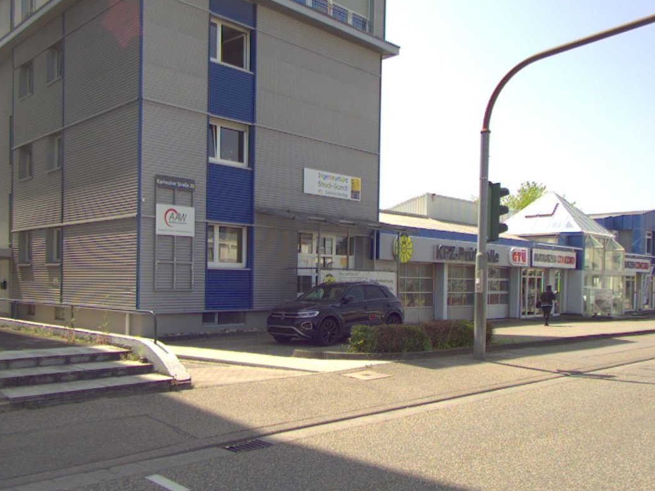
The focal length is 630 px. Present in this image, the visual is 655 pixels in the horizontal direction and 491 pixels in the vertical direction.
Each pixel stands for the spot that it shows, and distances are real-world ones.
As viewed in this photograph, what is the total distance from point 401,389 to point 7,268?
19635mm

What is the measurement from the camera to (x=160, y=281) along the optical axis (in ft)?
53.7

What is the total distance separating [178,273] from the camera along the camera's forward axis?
16.8m

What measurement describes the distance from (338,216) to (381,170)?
461cm

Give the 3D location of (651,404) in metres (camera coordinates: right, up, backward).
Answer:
(4.18, -2.02, -8.83)

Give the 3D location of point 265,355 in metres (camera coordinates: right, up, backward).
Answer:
(-1.21, -2.07, -12.07)

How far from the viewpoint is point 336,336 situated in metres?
15.6

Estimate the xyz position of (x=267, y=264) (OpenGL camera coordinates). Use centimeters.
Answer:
(-188, -56, -1941)

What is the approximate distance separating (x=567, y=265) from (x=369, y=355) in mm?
26501

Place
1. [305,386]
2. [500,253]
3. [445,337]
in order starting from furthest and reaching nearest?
[500,253] > [445,337] > [305,386]

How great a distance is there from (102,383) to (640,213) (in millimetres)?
46059

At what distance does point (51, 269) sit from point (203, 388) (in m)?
13.7

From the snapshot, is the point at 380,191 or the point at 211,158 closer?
the point at 211,158

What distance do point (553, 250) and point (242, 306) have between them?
68.0 ft

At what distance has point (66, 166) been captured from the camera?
1884 centimetres

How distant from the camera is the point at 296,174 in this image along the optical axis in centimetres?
2052

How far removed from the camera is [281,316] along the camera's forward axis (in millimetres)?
15566

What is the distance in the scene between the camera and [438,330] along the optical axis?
13.4 m

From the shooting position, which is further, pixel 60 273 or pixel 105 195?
pixel 60 273

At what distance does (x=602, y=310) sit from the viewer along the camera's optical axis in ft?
119

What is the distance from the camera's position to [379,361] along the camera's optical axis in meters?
11.3

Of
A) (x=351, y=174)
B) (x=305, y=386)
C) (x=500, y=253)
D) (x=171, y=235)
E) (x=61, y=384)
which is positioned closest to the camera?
(x=61, y=384)

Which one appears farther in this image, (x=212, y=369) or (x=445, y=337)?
(x=445, y=337)
